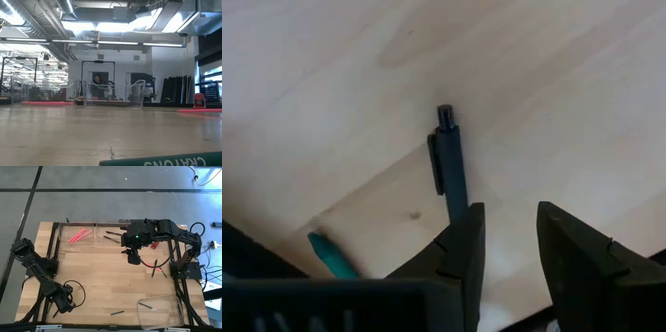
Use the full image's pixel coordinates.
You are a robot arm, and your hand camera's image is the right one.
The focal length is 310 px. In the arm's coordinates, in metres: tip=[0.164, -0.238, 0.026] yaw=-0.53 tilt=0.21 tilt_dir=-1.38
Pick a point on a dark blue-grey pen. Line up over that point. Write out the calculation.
Dark blue-grey pen: at (448, 162)
Spot straight below the gripper: (491, 167)
Error right in the picture ≈ -0.019 m
Error up in the picture ≈ 0.006 m
Picture right, in the arm's axes = (cos(yaw), sin(yaw)) = (cos(-0.53), sin(-0.53)) = (0.863, -0.506)
Picture up, in the arm's axes = (-sin(yaw), cos(yaw)) = (0.506, 0.863)
Move = error right × picture right + error up × picture up = -0.019 × (0.863, -0.506) + 0.006 × (0.506, 0.863) = (-0.013, 0.015) m
Target = tip + move = (0.164, -0.238) + (-0.013, 0.015) = (0.151, -0.223) m
Length of the move = √((-0.013)² + 0.015²) = 0.01985 m
Lined up to begin with (within 0.02 m)? 0.01985 < 0.02, so yes
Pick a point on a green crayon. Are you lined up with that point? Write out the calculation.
Green crayon: at (332, 257)
Spot straight below the gripper: (491, 167)
Error right in the picture ≈ -0.081 m
Error up in the picture ≈ -0.044 m
Picture right, in the arm's axes = (cos(yaw), sin(yaw)) = (cos(-0.53), sin(-0.53)) = (0.863, -0.506)
Picture up, in the arm's axes = (-sin(yaw), cos(yaw)) = (0.506, 0.863)
Move = error right × picture right + error up × picture up = -0.081 × (0.863, -0.506) + (-0.044) × (0.506, 0.863) = (-0.092, 0.003) m
Target = tip + move = (0.164, -0.238) + (-0.092, 0.003) = (0.072, -0.235) m
Length of the move = √((-0.092)² + 0.003²) = 0.092 m
Lined up (within 0.02 m)? 0.092 ≥ 0.02, so no
